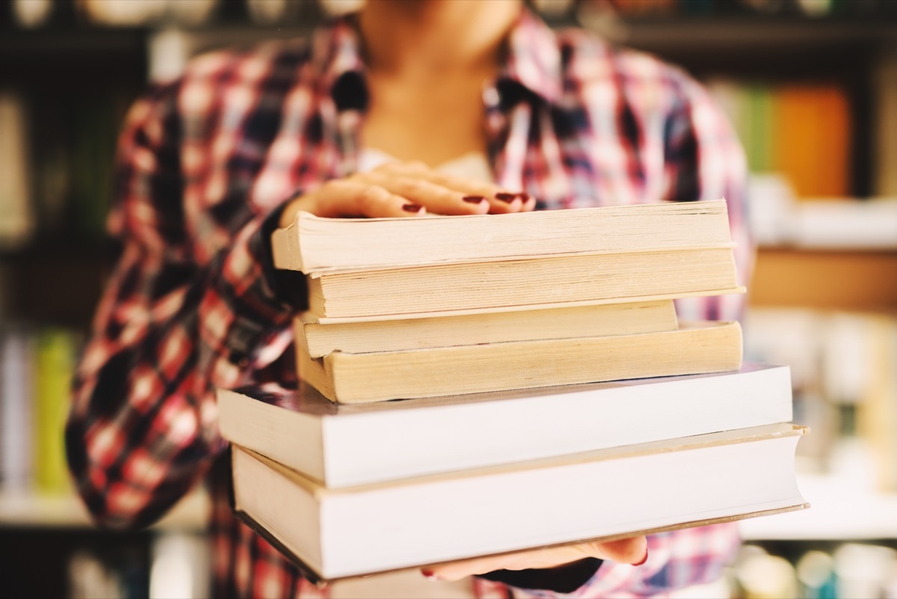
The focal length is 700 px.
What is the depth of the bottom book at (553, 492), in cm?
33.3
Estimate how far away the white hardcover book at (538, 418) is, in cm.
32.9
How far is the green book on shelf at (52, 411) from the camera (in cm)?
116.9
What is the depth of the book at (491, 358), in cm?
35.3
